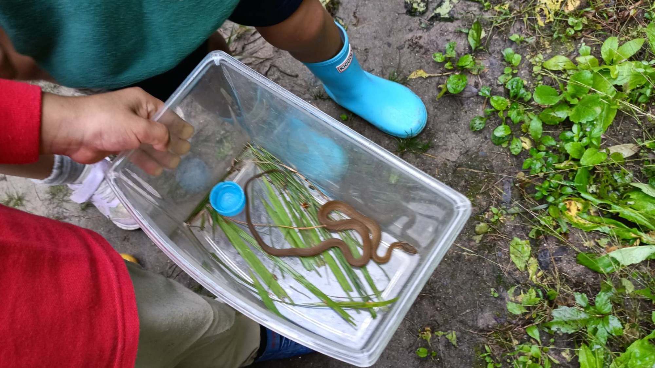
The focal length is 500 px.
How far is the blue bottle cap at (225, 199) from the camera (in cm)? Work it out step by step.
Endpoints: (209, 198), (245, 198)
True size: about 5.2 cm
Apparent size = 245 - 209 = 36 px
Depth = focal length * true size / apparent size = 500 * 5.2 / 36 = 72.2 cm
